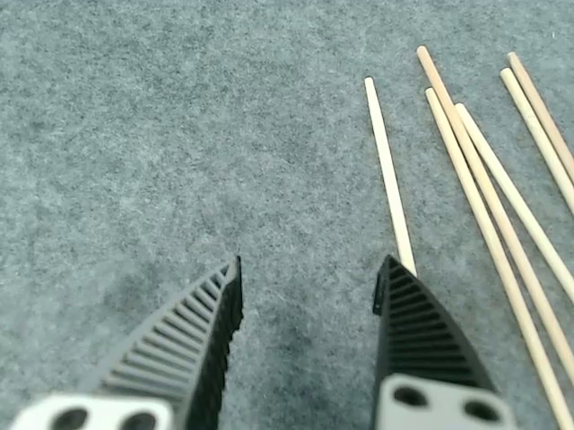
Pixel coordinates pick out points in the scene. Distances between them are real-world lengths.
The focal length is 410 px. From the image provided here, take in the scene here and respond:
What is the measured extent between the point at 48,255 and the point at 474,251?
0.571 feet

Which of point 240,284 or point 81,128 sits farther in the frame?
point 81,128

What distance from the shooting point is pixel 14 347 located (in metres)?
0.140

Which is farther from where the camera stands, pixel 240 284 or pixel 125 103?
pixel 125 103

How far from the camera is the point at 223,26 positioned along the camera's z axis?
0.700ft

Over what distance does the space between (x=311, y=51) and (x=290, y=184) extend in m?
0.081

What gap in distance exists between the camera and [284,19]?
22.2cm

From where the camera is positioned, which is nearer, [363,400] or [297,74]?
[363,400]

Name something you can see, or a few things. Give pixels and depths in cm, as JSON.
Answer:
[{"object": "single stick", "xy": [386, 170], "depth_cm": 18.9}]

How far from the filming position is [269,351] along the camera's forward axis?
0.150 metres

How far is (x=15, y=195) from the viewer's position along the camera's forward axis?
0.530 feet

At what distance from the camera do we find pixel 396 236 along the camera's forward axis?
0.176m

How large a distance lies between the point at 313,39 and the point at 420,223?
0.113 m

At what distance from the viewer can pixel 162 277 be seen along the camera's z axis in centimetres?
15.5

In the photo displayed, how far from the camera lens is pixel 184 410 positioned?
75 mm

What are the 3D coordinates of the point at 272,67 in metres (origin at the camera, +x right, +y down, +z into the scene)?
(-0.004, -0.073, 0.207)

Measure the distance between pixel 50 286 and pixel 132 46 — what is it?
4.71 inches

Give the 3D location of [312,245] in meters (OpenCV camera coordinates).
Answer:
(0.014, 0.014, 0.170)
